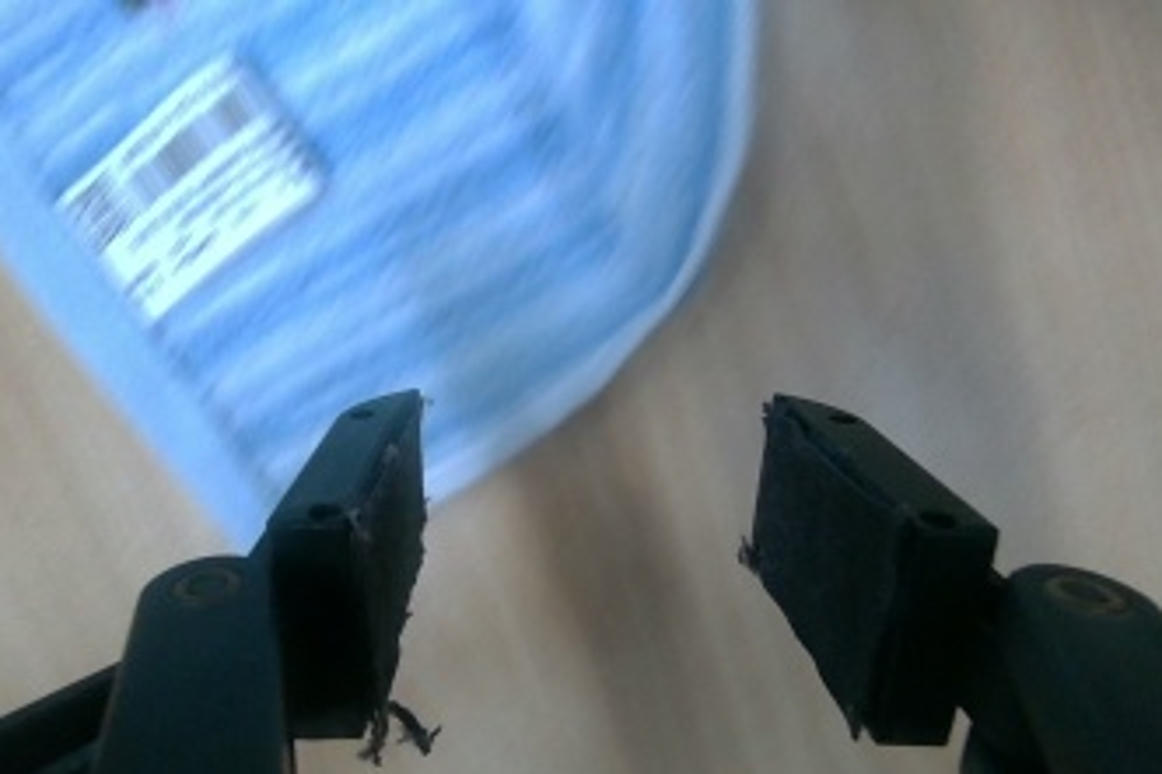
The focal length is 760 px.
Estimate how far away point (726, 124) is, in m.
0.13
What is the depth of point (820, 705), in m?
0.16
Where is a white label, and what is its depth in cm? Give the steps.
Position in the image: (211, 173)
Edge pixels: (103, 252), (283, 113)
Size in pixels = √((283 − 103)² + (252 − 113)²) = 227 px
Real size ≈ 4.2 cm
Distance = focal length × real size ÷ size in pixels = 760 × 4.2 ÷ 227 = 14.1 cm
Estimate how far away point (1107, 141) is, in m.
0.14
